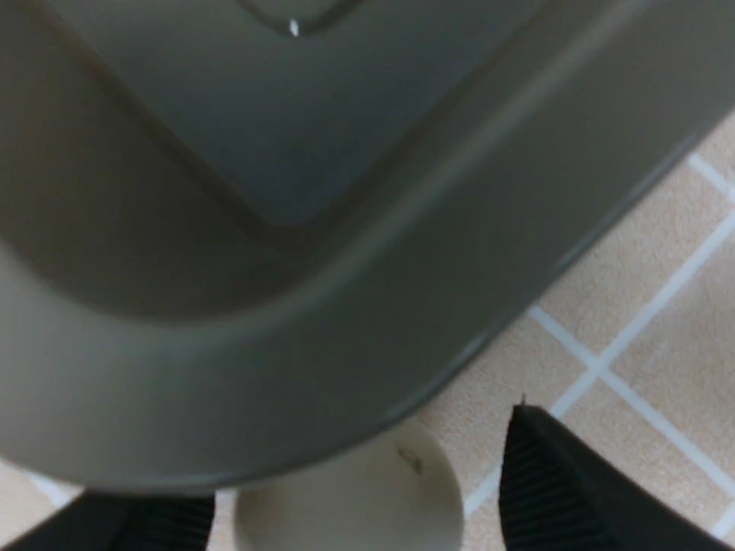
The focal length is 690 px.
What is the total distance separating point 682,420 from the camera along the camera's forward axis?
14.7cm

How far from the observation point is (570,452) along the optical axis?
9.9 cm

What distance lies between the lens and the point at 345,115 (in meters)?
0.15

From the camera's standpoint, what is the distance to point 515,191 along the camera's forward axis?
0.205 feet

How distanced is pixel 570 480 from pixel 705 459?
7.1cm

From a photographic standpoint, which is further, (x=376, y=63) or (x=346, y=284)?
(x=376, y=63)

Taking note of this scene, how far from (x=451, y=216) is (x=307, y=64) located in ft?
0.35

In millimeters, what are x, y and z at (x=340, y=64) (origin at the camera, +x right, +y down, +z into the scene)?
(-6, -48, 157)

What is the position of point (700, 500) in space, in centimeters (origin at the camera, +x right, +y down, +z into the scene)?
(6.9, 4.7, 14.5)

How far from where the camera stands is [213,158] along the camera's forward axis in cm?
15.3

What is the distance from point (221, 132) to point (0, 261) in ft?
0.33

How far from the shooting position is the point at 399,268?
2.40 inches

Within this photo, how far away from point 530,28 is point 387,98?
0.114 feet

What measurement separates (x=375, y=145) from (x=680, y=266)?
2.79 inches

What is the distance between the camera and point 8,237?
6.0 cm

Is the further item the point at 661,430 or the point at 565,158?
the point at 661,430

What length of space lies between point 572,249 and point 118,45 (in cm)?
13.1

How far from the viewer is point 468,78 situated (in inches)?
6.16

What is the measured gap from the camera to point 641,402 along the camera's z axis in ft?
0.48

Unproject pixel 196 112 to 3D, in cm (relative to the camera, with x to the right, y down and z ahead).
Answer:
(-3.8, -3.7, 15.5)

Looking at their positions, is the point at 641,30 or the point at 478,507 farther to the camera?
the point at 478,507
